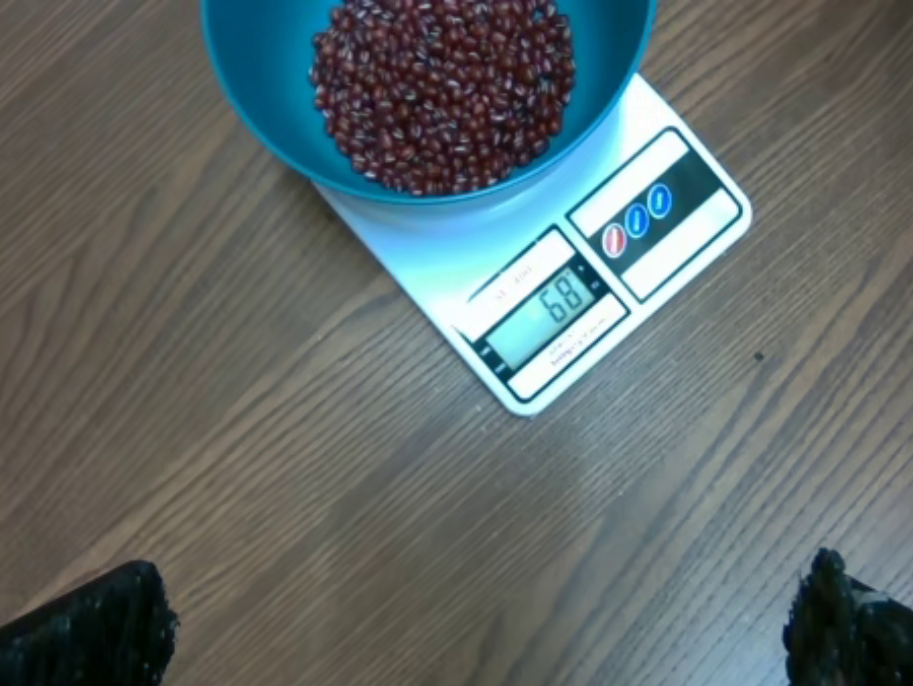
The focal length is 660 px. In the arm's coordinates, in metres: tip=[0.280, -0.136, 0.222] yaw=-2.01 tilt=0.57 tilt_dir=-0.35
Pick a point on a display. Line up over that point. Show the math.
Display: pixel (548, 305)
Where the gripper would land: (513, 486)
Offset right in the image: about 0.016 m
Offset up in the image: about 0.086 m
Image right, in the arm's axes = (cos(yaw), sin(yaw)) = (cos(-2.01), sin(-2.01)) = (-0.425, -0.905)
Image up, in the arm's axes = (-sin(yaw), cos(yaw)) = (0.905, -0.425)
Move = offset right * image right + offset up * image up = 0.016 * (-0.425, -0.905) + 0.086 * (0.905, -0.425) = (0.071, -0.051) m
Target = tip + move = (0.280, -0.136) + (0.071, -0.051) = (0.351, -0.187) m
Distance to move = sqrt(0.071^2 + (-0.051)^2) = 0.087 m
Already lined up (within 0.02 m)? 0.087 >= 0.02, so no
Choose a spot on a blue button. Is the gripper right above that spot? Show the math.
Blue button: pixel (640, 214)
Where the gripper would land: (513, 486)
Offset right in the image: about 0.059 m
Offset up in the image: about 0.131 m
Image right, in the arm's axes = (cos(yaw), sin(yaw)) = (cos(-2.01), sin(-2.01)) = (-0.425, -0.905)
Image up, in the arm's axes = (-sin(yaw), cos(yaw)) = (0.905, -0.425)
Move = offset right * image right + offset up * image up = 0.059 * (-0.425, -0.905) + 0.131 * (0.905, -0.425) = (0.093, -0.109) m
Target = tip + move = (0.280, -0.136) + (0.093, -0.109) = (0.373, -0.245) m
Distance to move = sqrt(0.093^2 + (-0.109)^2) = 0.143 m
Lined up (within 0.02 m)? 0.143 >= 0.02, so no
